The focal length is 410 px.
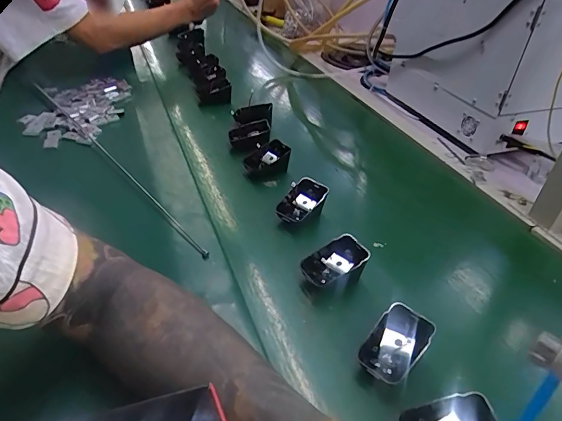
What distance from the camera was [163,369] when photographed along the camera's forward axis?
0.975ft

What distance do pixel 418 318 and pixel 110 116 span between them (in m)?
0.617

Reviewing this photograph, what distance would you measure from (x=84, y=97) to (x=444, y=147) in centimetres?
68.2

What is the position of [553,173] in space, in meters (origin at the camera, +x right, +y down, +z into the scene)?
(0.401, -0.054, 0.608)

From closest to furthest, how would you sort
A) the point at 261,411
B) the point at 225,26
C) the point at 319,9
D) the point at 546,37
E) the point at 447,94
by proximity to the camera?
the point at 261,411 < the point at 546,37 < the point at 447,94 < the point at 319,9 < the point at 225,26

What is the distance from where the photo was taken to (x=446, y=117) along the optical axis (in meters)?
0.783

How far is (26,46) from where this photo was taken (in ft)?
2.721

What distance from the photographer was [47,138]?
0.670 metres

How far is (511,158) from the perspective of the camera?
70.0cm

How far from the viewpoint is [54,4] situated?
0.797 m

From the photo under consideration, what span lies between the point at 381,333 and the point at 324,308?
65mm

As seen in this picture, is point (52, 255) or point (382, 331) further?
point (382, 331)

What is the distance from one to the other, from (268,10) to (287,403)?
129.1 centimetres

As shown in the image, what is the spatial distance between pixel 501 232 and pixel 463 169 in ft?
0.515

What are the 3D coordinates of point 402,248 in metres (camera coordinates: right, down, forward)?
(0.184, 0.057, 0.625)

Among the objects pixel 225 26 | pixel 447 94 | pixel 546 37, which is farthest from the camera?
pixel 225 26

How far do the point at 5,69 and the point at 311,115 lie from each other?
0.646m

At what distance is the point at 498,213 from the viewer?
0.579m

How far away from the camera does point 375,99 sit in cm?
90.2

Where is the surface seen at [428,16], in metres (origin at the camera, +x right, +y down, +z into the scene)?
(0.256, -0.337, 0.715)

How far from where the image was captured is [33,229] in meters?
0.283

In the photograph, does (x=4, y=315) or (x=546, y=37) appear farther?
(x=546, y=37)

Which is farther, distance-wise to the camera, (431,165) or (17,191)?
(431,165)
